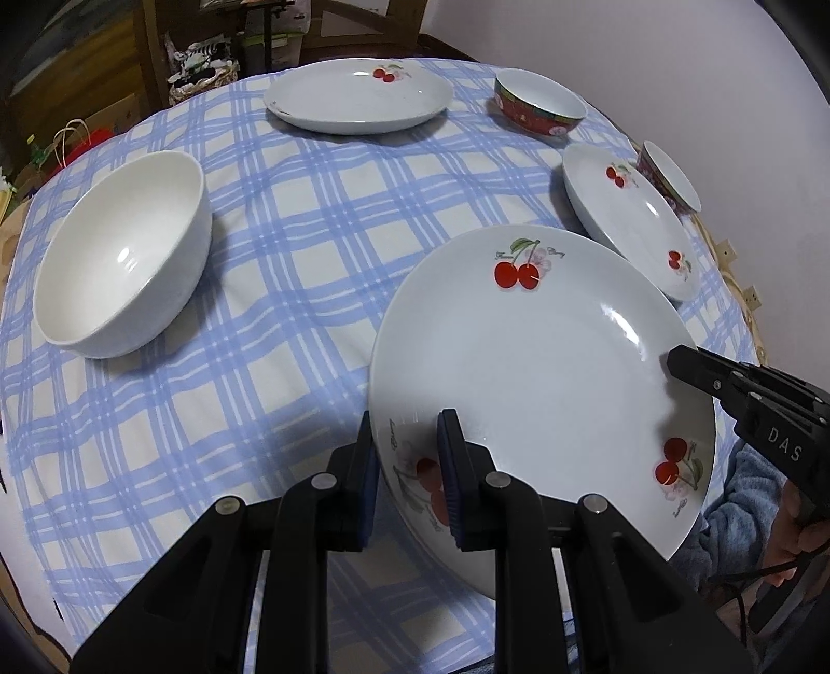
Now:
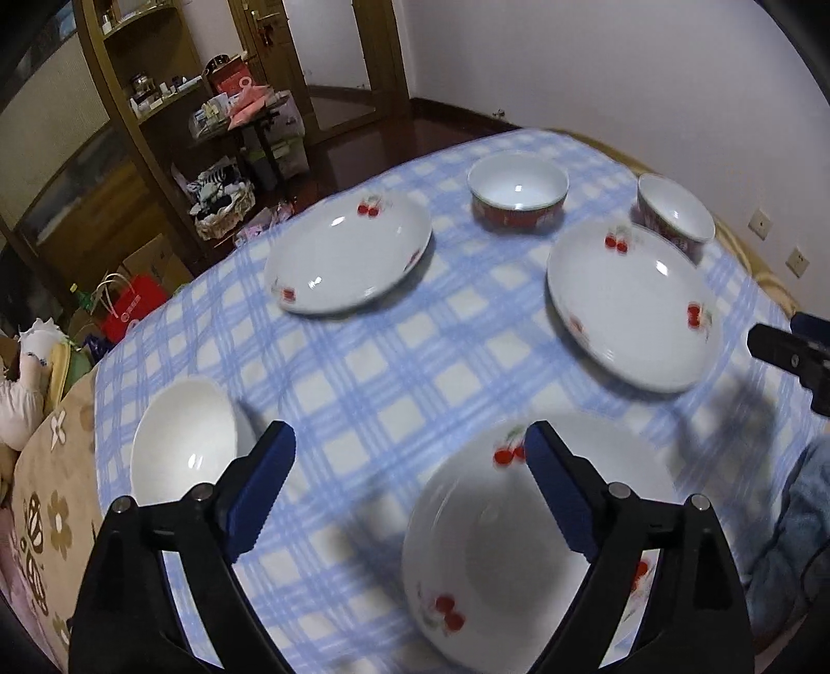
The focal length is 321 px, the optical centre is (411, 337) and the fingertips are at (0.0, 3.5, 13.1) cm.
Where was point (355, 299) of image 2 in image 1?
[362, 126]
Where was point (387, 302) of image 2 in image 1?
[394, 142]
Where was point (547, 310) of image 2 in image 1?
[551, 196]
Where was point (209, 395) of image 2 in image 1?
[174, 177]
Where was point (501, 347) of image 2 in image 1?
[509, 205]
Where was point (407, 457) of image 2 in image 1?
[393, 279]
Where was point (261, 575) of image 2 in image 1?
[169, 423]
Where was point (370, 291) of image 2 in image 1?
[381, 123]
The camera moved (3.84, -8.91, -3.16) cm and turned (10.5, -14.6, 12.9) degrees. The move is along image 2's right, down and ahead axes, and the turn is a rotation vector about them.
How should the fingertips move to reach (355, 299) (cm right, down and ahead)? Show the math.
Same point in image 1: (362, 126)
Lens distortion: too large to triangulate
Depth ≈ 27.4 cm
Right of the camera = (x - centre x) × depth / focal length = (355 - 411) × 27.4 / 321 = -4.8 cm
Down from the camera = (y - centre y) × depth / focal length = (299 - 337) × 27.4 / 321 = -3.2 cm
From the fingertips = (right, down, depth) - fingertips = (-4.8, -3.2, 27.4) - (0.0, 3.5, 13.1) = (-4.8, -6.7, 14.3) cm
If I closed now, would that point be between the fingertips? no
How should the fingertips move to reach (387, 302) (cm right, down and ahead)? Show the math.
Same point in image 1: (394, 142)
Lens distortion: too large to triangulate
Depth ≈ 29.4 cm
Right of the camera = (x - centre x) × depth / focal length = (387 - 411) × 29.4 / 321 = -2.2 cm
Down from the camera = (y - centre y) × depth / focal length = (302 - 337) × 29.4 / 321 = -3.2 cm
From the fingertips = (right, down, depth) - fingertips = (-2.2, -3.2, 29.4) - (0.0, 3.5, 13.1) = (-2.2, -6.7, 16.3) cm
If I closed now, would that point be between the fingertips? no
